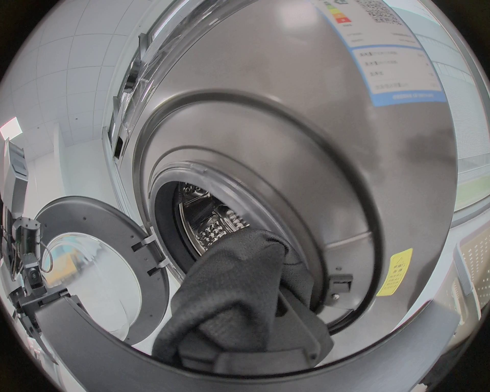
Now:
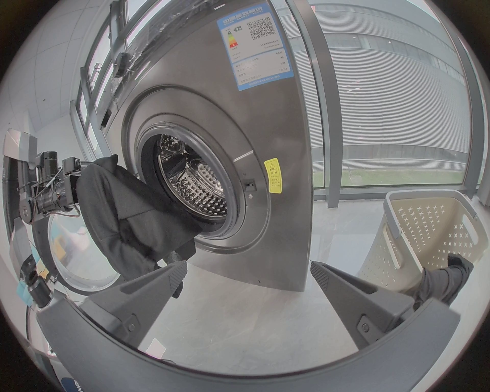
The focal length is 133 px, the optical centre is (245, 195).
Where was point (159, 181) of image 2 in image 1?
[179, 233]
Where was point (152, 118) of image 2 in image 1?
[171, 153]
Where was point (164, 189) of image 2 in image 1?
[183, 243]
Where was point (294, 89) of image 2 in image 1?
moved
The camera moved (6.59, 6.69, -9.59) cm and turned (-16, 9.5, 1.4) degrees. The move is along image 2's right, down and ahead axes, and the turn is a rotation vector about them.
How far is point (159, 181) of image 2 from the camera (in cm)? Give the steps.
Same point in image 1: (179, 233)
Lens distortion: too large to triangulate
Depth by eye ≈ 39.7 cm
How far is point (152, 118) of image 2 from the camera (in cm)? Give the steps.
Same point in image 1: (171, 153)
Lens distortion: too large to triangulate
Depth by eye ≈ 20.8 cm
